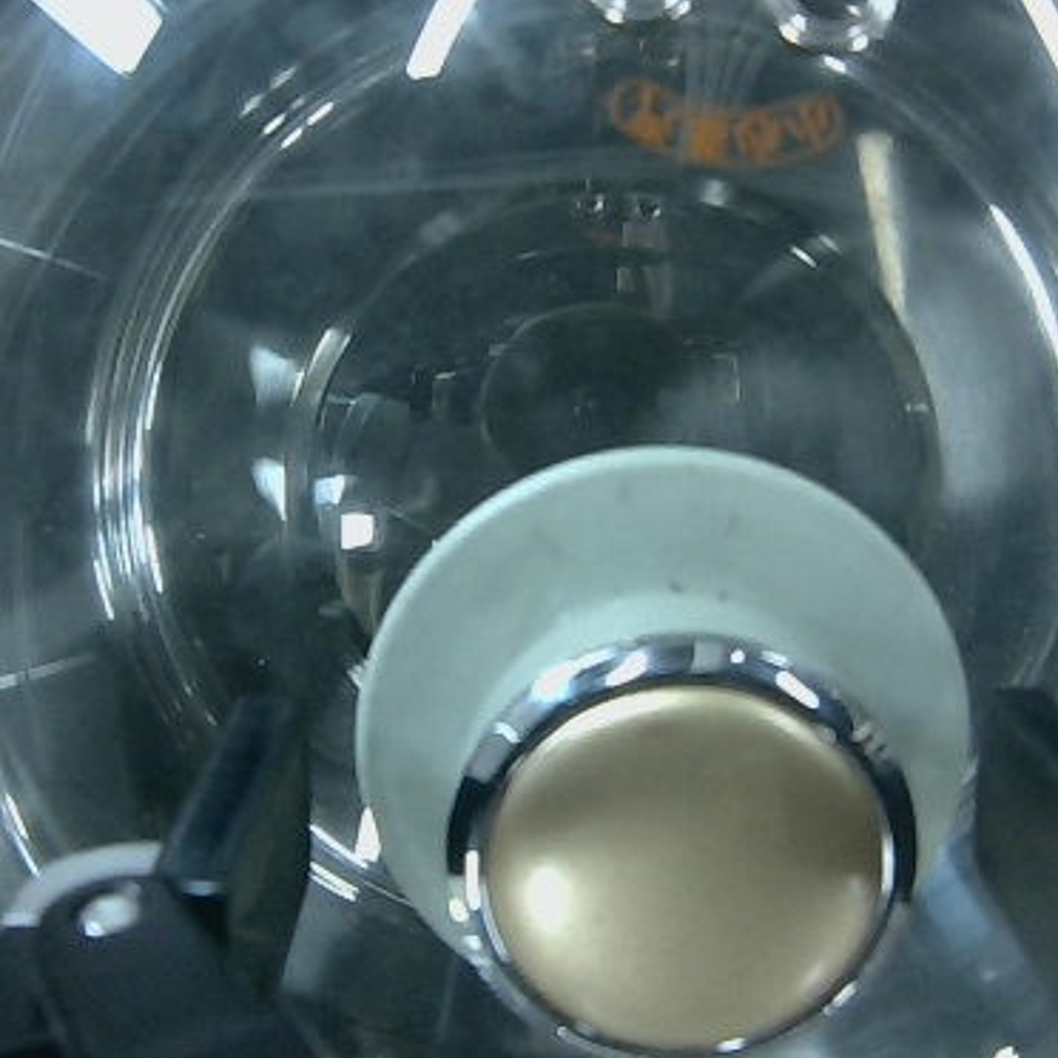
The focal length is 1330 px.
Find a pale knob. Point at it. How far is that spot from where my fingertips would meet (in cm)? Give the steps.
Where the fingertips would meet: at (642, 748), depth ≈ 15.9 cm
Pale knob: at (689, 846), depth ≈ 12.0 cm
Forward = object depth - fingertip depth = 12.0 - 15.9 = -3.9 cm
Right of the fingertips ≈ 0.2 cm
Down from the fingertips ≈ 0.0 cm
Distance = √(forward² + right² + down²) = √((-3.9)² + 0.2² + 0.0²) = 3.9 cm
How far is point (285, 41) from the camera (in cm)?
14.2
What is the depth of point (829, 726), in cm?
11.9
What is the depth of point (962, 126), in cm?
14.2
